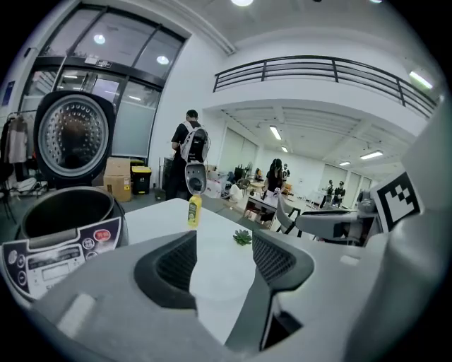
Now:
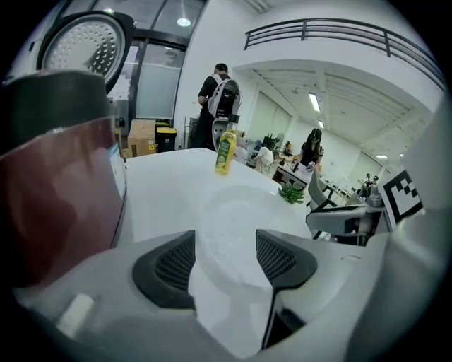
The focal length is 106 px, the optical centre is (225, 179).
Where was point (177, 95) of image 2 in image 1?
[152, 134]
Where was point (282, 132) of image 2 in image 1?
[250, 162]
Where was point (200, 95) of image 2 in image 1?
[173, 141]
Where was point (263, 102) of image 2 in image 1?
[232, 137]
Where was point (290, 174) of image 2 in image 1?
[261, 203]
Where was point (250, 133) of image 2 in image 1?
[221, 166]
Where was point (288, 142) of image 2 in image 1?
[258, 169]
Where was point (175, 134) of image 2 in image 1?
[150, 173]
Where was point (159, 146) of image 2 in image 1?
[134, 184]
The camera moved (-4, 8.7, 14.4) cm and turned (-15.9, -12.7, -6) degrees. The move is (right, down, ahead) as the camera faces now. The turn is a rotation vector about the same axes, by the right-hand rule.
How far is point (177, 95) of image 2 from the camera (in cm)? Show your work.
Same point in image 1: (152, 134)
Lens distortion: too large to triangulate
Estimated depth ≈ 192.9 cm
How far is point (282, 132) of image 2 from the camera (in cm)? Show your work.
Same point in image 1: (250, 162)
Lens distortion: too large to triangulate
Estimated depth ≈ 484.0 cm
